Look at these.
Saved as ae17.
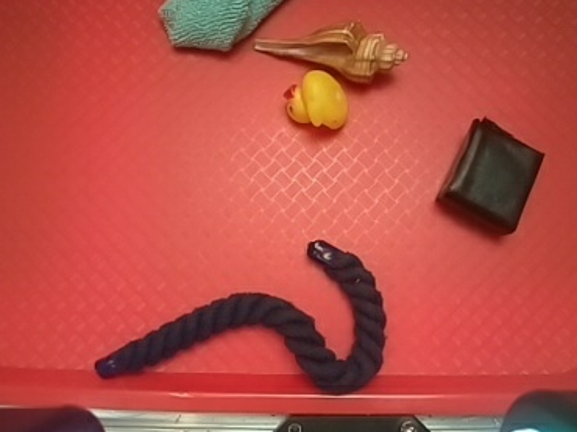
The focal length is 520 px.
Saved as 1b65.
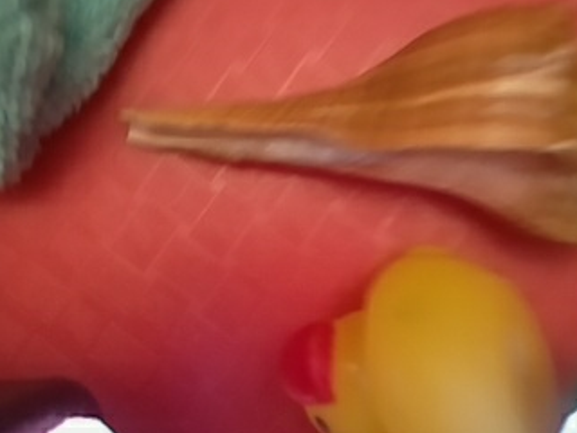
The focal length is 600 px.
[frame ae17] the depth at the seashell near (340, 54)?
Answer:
263 mm
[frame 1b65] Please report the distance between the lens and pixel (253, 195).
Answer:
89 mm
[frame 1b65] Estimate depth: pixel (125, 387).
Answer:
90 mm
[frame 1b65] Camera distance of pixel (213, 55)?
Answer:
88 mm
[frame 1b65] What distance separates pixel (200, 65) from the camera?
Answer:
88 mm
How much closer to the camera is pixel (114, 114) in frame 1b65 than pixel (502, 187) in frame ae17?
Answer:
158 mm
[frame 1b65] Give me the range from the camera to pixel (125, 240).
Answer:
89 mm
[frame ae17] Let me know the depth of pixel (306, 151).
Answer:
263 mm
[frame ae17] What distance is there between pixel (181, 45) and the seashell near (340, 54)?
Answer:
82 mm
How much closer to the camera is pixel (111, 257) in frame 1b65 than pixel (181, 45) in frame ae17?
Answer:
181 mm
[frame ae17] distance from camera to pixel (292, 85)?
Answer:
265 mm
